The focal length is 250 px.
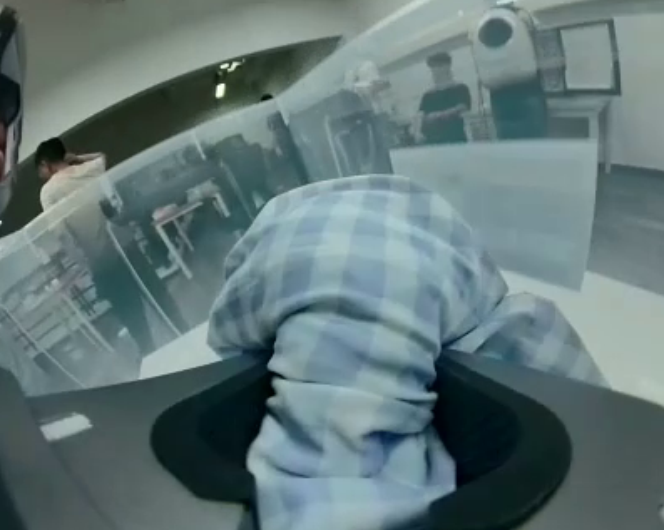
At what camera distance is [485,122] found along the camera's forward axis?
4.72 inches

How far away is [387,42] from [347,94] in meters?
0.07

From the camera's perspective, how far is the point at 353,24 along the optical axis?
262.2 centimetres

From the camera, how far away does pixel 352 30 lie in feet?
8.98

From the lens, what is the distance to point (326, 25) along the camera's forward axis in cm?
260.8

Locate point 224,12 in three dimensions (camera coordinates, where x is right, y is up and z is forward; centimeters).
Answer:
(-140.5, 295.1, 203.5)

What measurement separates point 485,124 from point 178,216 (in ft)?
1.24

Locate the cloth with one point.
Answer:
(357, 291)

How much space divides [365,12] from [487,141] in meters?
3.96

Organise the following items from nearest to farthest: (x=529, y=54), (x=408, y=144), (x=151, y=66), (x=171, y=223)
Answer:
(x=529, y=54) → (x=408, y=144) → (x=171, y=223) → (x=151, y=66)

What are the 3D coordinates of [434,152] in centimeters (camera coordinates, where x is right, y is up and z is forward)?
(7.6, 8.2, 16.5)

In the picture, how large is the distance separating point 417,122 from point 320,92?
13.1 centimetres

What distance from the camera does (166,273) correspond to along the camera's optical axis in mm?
375

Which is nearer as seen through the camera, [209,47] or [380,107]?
[380,107]

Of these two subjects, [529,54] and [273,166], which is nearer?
[529,54]

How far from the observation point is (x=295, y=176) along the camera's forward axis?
36.6cm

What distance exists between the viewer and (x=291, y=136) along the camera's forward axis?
1.111 feet

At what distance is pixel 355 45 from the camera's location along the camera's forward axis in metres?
0.16
